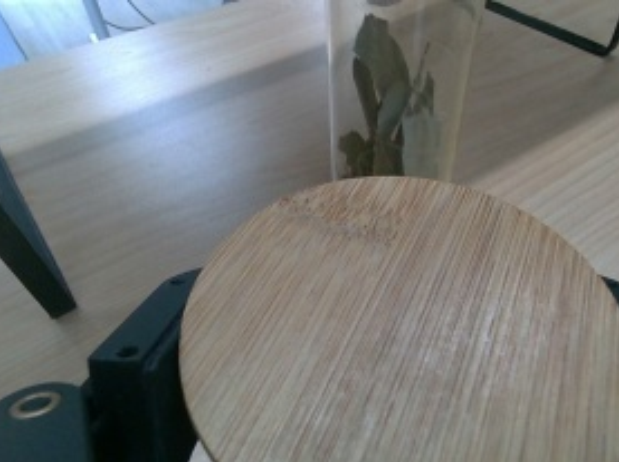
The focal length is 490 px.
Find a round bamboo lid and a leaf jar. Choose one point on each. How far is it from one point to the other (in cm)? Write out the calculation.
Round bamboo lid: pixel (410, 378), depth ≈ 6.4 cm
Leaf jar: pixel (401, 43), depth ≈ 18.6 cm
Difference across the image ≈ 10.2 cm
Depth difference = 18.6 − 6.4 = 12.2 cm
Total distance = √(difference across the image² + depth difference²) = √(10.2² + 12.2²) = 15.9 cm
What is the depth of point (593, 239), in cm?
27.8
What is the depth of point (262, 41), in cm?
44.4
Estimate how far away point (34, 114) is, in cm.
37.0
